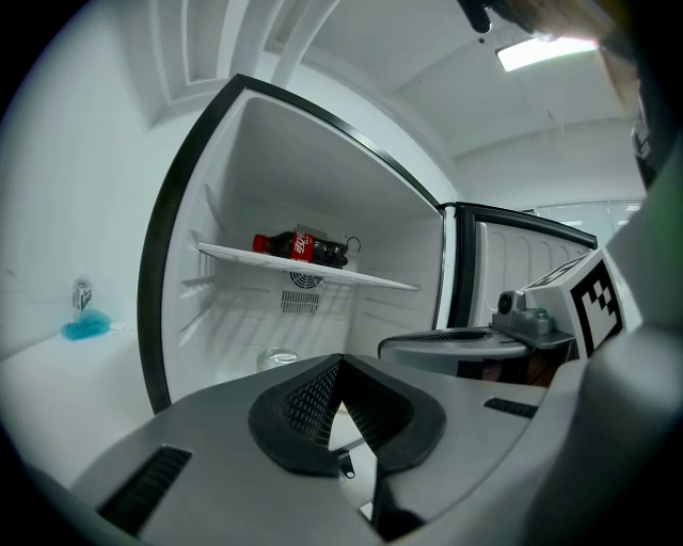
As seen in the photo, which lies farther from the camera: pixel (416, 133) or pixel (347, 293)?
Pixel (416, 133) is the farther one.
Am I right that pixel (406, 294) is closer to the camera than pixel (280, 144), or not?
No.
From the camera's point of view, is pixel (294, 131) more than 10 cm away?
Yes.
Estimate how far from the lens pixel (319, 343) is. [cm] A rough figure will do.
It's roughly 38 cm from the lens.
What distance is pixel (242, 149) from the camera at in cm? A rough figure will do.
Depth: 16 cm.
